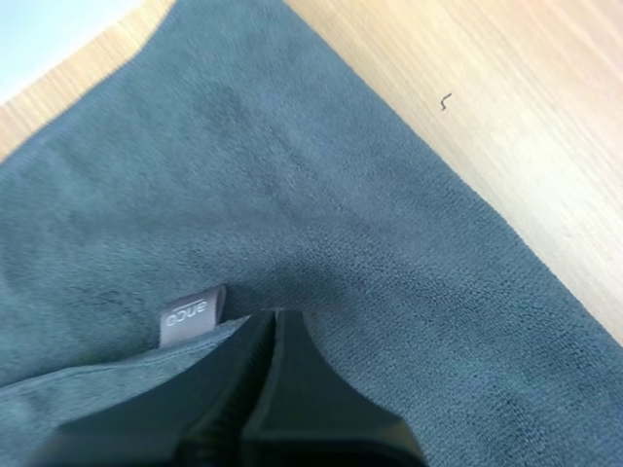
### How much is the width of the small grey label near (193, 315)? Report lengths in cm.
1.8 centimeters

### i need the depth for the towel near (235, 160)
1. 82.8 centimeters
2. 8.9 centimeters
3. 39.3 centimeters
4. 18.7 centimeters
4. 18.7 centimeters

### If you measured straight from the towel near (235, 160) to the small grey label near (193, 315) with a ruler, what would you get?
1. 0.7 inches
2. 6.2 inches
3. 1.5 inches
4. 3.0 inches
4. 3.0 inches

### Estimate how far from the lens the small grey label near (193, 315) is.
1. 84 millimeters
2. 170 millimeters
2. 170 millimeters

